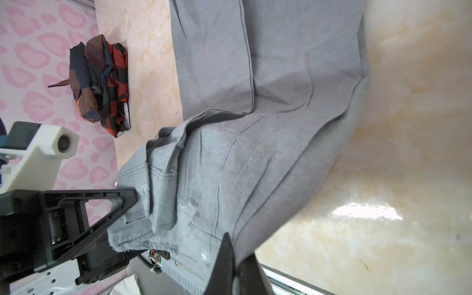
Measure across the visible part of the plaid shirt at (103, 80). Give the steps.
Physical span ≈ 21.3 cm
Edges: (82, 117), (124, 47)
Span in pixels = sqrt((124 - 82)^2 + (117 - 47)^2) = 82 px
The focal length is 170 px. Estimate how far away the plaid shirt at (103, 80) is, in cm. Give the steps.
Depth = focal length * physical span / span in pixels = 170 * 21.3 / 82 = 44.2 cm
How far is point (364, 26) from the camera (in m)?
0.14
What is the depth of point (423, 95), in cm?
12.3
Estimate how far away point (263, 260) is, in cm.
23.1
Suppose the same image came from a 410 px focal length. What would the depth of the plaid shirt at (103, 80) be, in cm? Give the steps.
Depth = focal length * physical span / span in pixels = 410 * 21.3 / 82 = 106.5 cm
